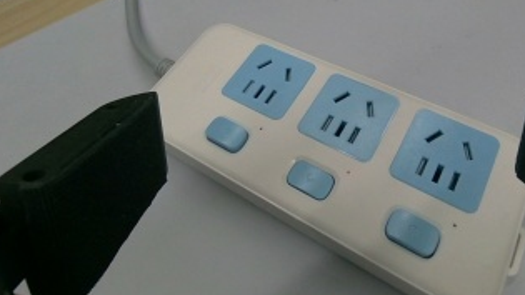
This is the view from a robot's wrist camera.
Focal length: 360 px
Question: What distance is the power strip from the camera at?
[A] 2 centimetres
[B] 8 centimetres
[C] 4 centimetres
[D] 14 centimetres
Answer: [D]

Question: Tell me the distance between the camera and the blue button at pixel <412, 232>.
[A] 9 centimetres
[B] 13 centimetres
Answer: [B]

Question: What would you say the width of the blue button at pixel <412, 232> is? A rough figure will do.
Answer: 1 centimetre

